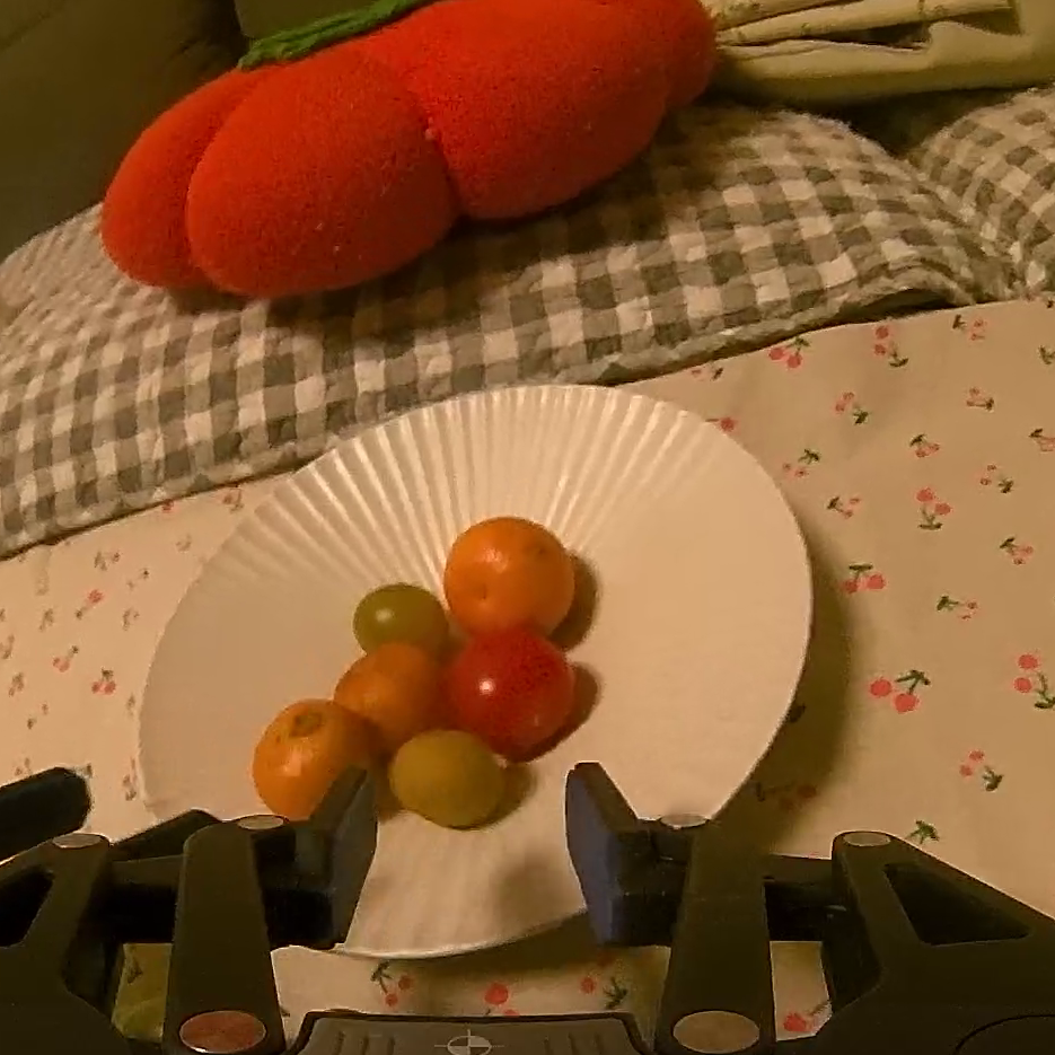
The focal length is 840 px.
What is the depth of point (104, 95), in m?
0.753
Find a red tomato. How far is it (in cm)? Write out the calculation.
Location: (510, 691)
Opposite edges: (455, 655), (569, 723)
Size in pixels = sqrt((569 - 455)^2 + (723 - 655)^2) = 133 px
Physical size: about 3.9 cm
Distance from the camera = focal length * physical size / size in pixels = 840 * 3.9 / 133 = 24.6 cm
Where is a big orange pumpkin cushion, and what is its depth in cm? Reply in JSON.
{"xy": [403, 132], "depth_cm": 32.6}
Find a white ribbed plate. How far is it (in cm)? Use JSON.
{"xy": [650, 471], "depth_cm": 27.6}
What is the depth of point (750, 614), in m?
0.223
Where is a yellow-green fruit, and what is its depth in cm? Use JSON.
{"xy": [449, 776], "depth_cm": 22.2}
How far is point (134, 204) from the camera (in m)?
0.383
